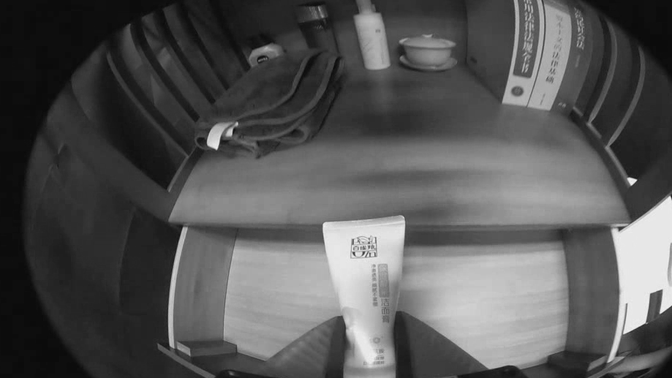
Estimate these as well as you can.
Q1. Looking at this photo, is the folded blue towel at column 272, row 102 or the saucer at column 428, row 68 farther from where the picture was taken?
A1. The saucer

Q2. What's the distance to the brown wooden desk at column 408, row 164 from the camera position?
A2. Roughly 22.0 centimeters

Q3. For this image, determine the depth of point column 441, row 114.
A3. Roughly 25.5 centimeters

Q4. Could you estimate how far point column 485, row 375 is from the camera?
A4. Roughly 4.3 centimeters

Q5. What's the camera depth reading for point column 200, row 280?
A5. Roughly 26.5 centimeters

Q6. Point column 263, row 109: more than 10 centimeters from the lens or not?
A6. Yes

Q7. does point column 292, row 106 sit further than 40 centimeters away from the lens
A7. No

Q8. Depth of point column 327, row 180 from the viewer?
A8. Roughly 23.5 centimeters

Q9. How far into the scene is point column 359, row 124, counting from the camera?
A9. Roughly 27.3 centimeters

